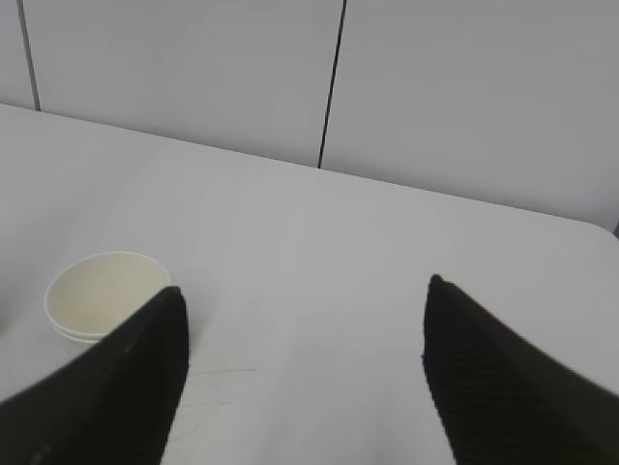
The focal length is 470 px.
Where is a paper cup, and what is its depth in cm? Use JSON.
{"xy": [100, 291], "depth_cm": 32.3}
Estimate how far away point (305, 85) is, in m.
0.586
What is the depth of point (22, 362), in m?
0.343
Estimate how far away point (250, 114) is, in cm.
62.2
